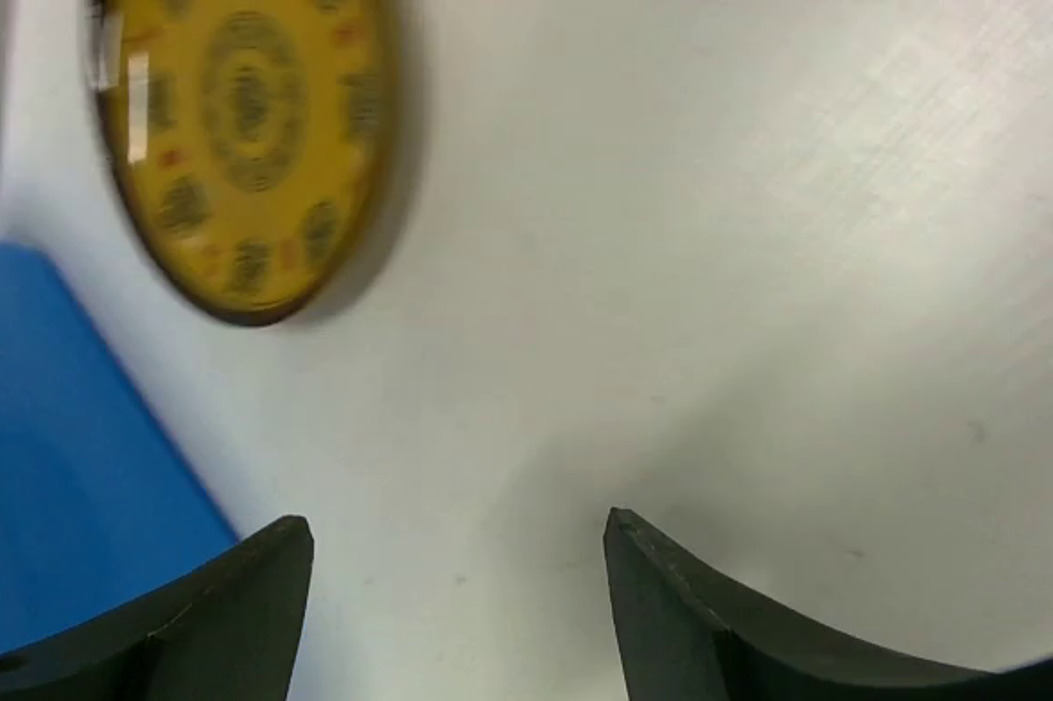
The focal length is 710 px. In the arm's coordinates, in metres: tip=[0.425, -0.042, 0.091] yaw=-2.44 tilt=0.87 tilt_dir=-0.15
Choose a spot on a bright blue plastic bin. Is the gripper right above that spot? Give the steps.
Bright blue plastic bin: pixel (54, 506)
Going straight down, the gripper lands at: (596, 460)
Error right in the image ≈ -0.192 m
Error up in the image ≈ -0.035 m
Image right, in the arm's axes = (cos(yaw), sin(yaw)) = (cos(-2.44), sin(-2.44)) = (-0.764, -0.645)
Image up, in the arm's axes = (-sin(yaw), cos(yaw)) = (0.645, -0.764)
Move = error right × image right + error up × image up = -0.192 × (-0.764, -0.645) + (-0.035) × (0.645, -0.764) = (0.124, 0.151) m
New position = tip + move = (0.425, -0.042) + (0.124, 0.151) = (0.549, 0.109) m
Distance to move = √(0.124² + 0.151²) = 0.195 m
Lined up (within 0.02 m)? 0.195 ≥ 0.02, so no
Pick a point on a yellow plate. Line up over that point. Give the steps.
Yellow plate: pixel (250, 108)
Going straight down, the gripper lands at: (596, 460)
Error right in the image ≈ -0.123 m
Error up in the image ≈ 0.103 m
Image right, in the arm's axes = (cos(yaw), sin(yaw)) = (cos(-2.44), sin(-2.44)) = (-0.764, -0.645)
Image up, in the arm's axes = (-sin(yaw), cos(yaw)) = (0.645, -0.764)
Move = error right × image right + error up × image up = -0.123 × (-0.764, -0.645) + 0.103 × (0.645, -0.764) = (0.160, 0.001) m
New position = tip + move = (0.425, -0.042) + (0.160, 0.001) = (0.585, -0.041) m
Distance to move = √(0.160² + 0.001²) = 0.160 m
Lined up before moving (within 0.02 m)? 0.160 ≥ 0.02, so no
